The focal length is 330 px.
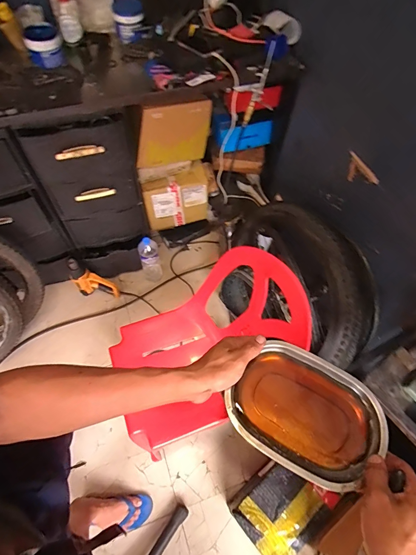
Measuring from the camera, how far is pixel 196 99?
1093 mm

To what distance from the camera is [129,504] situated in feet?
3.866

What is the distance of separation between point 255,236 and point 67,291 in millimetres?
916

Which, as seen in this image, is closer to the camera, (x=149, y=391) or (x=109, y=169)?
(x=149, y=391)

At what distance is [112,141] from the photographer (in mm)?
1050

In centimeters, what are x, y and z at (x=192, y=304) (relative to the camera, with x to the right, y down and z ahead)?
(-5.0, 9.1, 108.7)

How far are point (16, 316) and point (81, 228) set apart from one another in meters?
0.420

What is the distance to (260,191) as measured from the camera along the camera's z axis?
152.0 centimetres

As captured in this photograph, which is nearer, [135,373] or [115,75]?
[135,373]

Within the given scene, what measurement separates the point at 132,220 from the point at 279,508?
1163 millimetres

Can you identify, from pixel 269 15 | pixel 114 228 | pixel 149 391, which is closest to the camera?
pixel 149 391

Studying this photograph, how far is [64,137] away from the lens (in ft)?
3.212

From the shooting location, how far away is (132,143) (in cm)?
111.1

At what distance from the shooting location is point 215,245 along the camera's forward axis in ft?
5.476

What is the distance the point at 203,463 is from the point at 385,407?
31.68 inches

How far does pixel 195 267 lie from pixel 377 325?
85.6cm

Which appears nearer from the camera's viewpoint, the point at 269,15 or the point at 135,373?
the point at 135,373

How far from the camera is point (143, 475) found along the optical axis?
1230 mm

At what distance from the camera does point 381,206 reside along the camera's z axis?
105.6 cm

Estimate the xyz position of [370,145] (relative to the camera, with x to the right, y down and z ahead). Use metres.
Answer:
(0.510, -0.413, 1.030)

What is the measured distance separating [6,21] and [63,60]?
0.583 ft

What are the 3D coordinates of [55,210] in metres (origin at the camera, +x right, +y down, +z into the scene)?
(-0.575, -0.252, 1.234)

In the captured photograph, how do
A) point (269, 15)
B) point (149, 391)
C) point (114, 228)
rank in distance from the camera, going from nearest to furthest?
point (149, 391)
point (269, 15)
point (114, 228)
